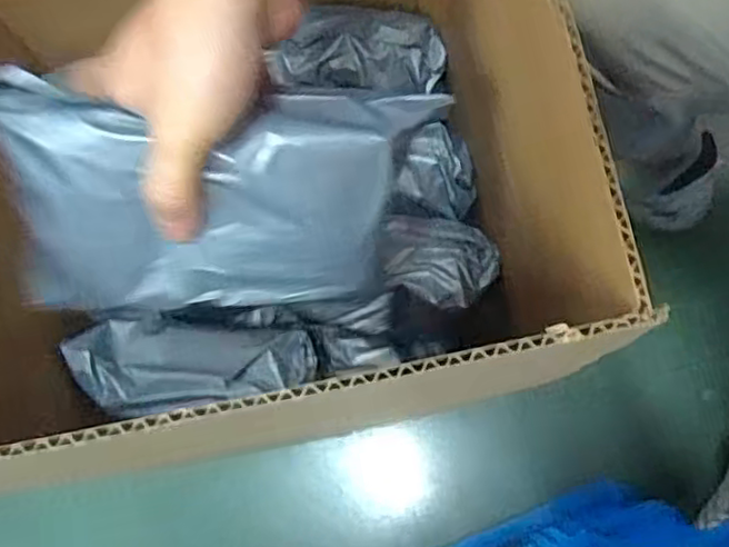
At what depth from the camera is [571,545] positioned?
564 millimetres

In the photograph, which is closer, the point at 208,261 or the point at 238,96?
the point at 238,96

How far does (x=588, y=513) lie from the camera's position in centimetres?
69.4

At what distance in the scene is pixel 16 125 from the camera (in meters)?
0.319

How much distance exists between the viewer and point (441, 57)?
578 millimetres

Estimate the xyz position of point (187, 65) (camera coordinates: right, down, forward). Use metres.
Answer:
(-0.071, -0.083, 0.291)

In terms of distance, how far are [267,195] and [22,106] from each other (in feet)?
0.362

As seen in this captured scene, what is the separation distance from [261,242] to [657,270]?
0.531 m

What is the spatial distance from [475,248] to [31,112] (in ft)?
1.034

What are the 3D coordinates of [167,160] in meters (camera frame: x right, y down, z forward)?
(-0.083, -0.048, 0.308)

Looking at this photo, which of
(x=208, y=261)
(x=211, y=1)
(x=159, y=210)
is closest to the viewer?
(x=211, y=1)

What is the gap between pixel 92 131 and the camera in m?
0.317

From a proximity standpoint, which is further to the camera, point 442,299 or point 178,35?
point 442,299

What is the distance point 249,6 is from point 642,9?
175mm

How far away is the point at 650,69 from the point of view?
35.4cm

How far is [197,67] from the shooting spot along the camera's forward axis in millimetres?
291

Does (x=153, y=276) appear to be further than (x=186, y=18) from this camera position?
Yes

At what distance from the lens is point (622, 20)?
12.82 inches

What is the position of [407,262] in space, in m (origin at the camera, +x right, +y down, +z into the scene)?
(0.032, -0.008, 0.539)

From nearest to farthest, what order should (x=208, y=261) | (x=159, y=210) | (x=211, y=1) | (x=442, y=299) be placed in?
1. (x=211, y=1)
2. (x=159, y=210)
3. (x=208, y=261)
4. (x=442, y=299)

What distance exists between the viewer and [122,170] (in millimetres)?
326

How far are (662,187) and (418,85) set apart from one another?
26.0 centimetres
